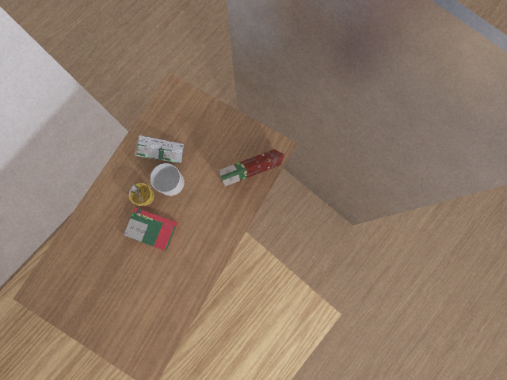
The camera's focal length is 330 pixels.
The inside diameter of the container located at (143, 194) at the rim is 49 mm.
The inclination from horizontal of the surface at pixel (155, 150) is 24°.
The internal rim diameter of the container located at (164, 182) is 69 mm.
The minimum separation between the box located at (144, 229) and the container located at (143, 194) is 7 mm.
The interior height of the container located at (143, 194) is 33 mm.
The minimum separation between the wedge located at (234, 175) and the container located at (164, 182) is 92 mm.
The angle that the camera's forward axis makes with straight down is 11°.
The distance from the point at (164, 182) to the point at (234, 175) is 198 mm.
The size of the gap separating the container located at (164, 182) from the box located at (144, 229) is 55 mm.
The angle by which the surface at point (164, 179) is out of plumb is 89°.
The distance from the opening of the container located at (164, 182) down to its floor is 53 mm.
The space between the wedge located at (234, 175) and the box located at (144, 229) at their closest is 149 mm.
